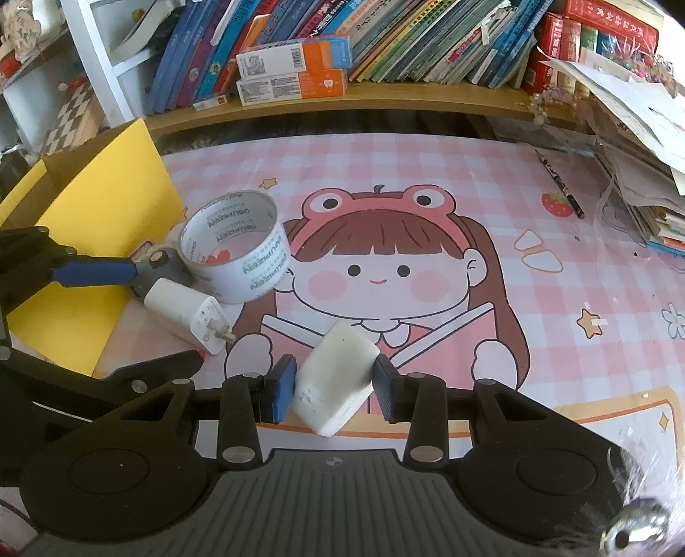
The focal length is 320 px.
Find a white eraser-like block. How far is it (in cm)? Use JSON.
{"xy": [334, 379], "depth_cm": 13.5}
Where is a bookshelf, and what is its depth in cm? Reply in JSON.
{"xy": [465, 97], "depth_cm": 34.3}
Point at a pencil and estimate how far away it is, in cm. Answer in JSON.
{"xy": [552, 172], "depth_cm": 28.7}
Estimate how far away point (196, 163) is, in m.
0.381
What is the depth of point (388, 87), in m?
0.374
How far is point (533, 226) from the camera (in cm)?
24.7
